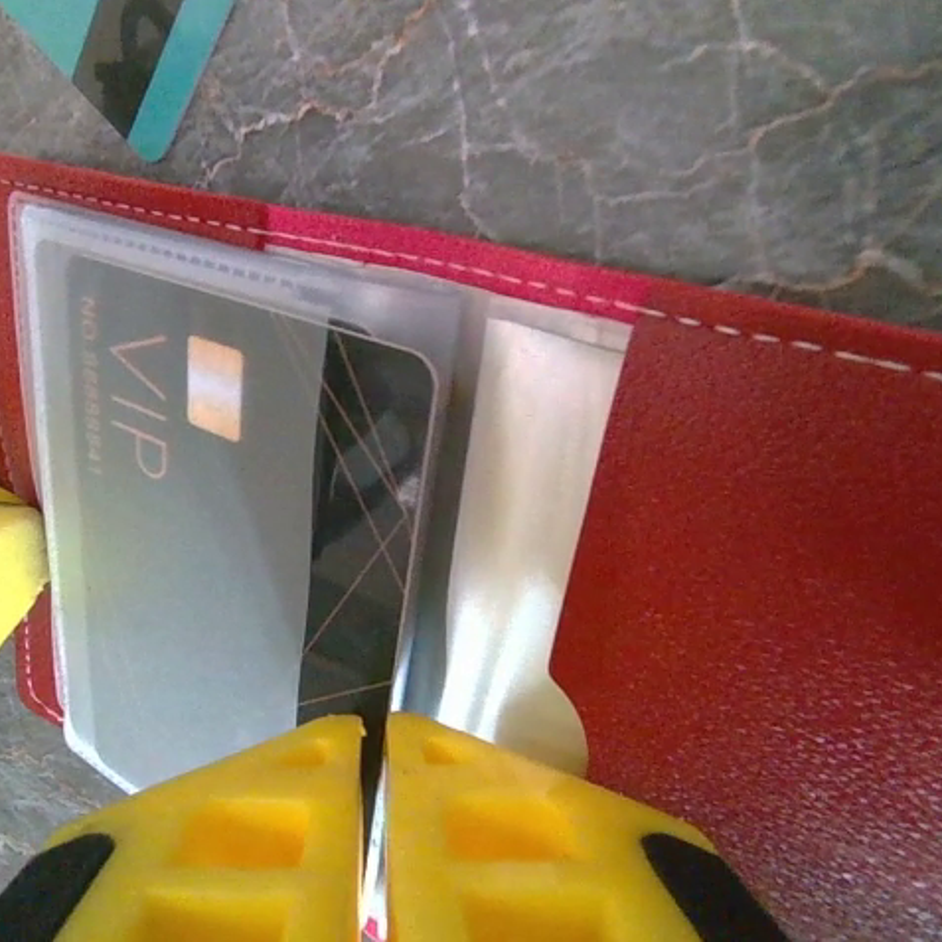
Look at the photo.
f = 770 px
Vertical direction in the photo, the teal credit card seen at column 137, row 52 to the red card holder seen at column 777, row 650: down.
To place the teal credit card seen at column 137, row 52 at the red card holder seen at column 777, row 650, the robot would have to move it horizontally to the right in the image.
